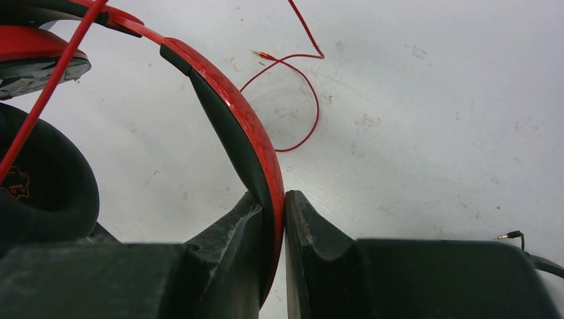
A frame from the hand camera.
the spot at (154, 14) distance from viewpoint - 0.523 meters.
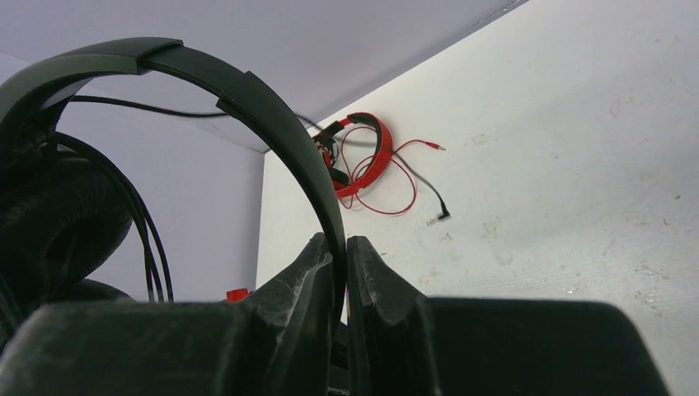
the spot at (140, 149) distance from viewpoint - 0.788 meters.
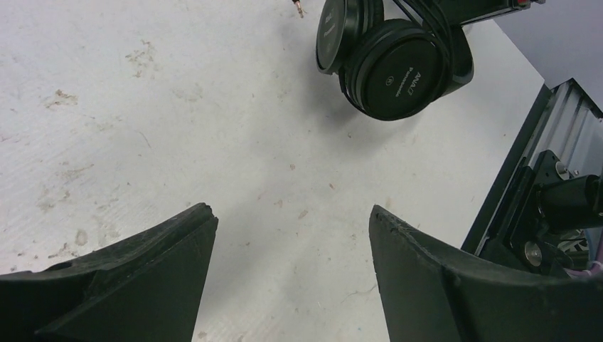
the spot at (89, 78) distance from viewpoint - 0.240 meters.
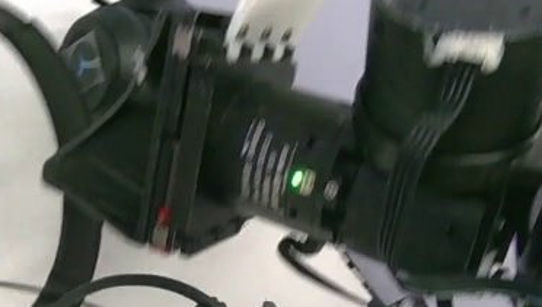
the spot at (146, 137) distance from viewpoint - 0.275 meters.
